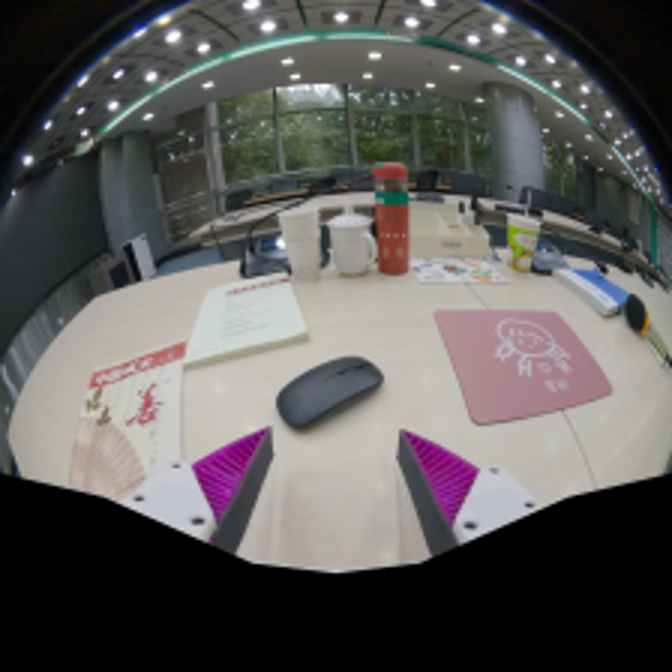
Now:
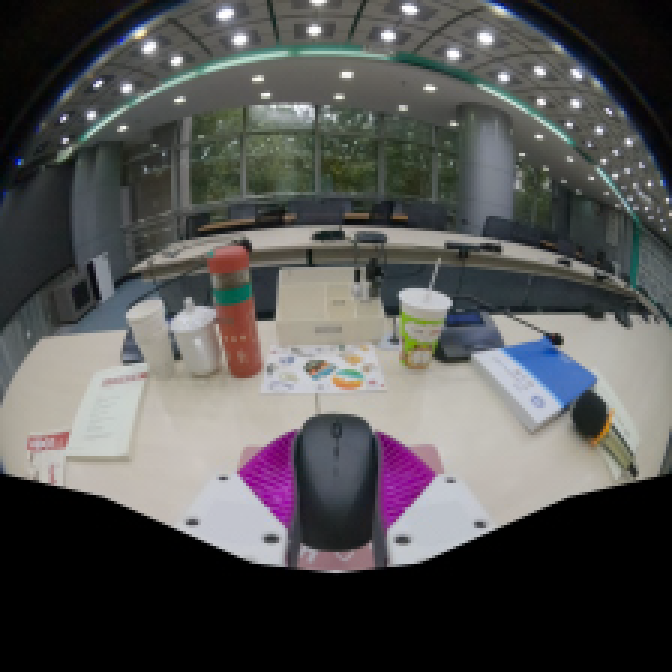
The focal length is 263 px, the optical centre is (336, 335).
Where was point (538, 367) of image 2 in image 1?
[596, 282]
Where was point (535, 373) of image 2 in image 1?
[596, 284]
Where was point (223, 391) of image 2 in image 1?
[383, 283]
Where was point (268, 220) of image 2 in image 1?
[319, 189]
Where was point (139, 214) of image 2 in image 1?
[170, 198]
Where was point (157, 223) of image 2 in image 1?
[190, 205]
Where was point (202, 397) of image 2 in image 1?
[365, 288]
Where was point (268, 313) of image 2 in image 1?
hidden
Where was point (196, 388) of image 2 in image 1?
[353, 283]
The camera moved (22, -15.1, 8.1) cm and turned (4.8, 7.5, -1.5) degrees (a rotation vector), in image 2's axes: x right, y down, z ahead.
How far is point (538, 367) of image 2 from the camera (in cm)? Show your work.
In image 1: (596, 282)
Lens distortion: too large to triangulate
Depth ≈ 41.9 cm
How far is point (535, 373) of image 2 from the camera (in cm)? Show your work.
In image 1: (596, 284)
Lens distortion: too large to triangulate
Depth ≈ 40.3 cm
